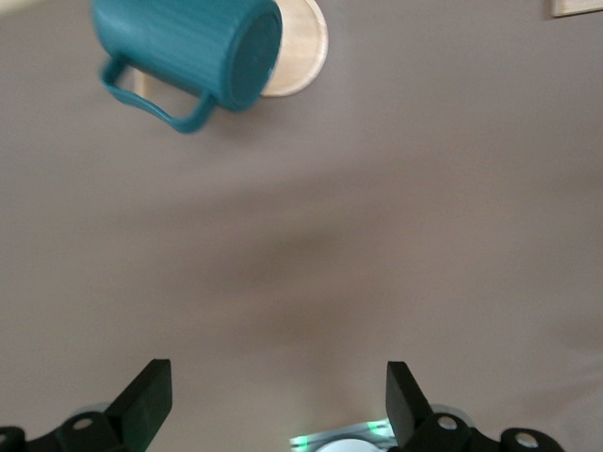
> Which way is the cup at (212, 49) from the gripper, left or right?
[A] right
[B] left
B
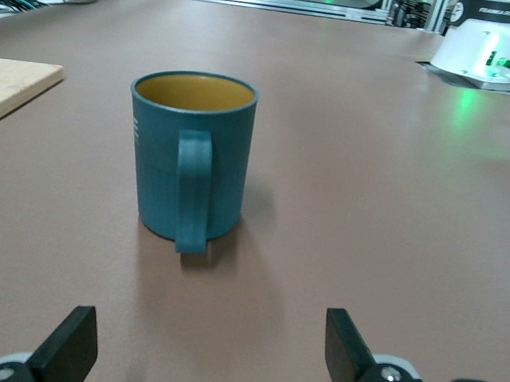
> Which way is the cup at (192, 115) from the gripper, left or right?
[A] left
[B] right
A
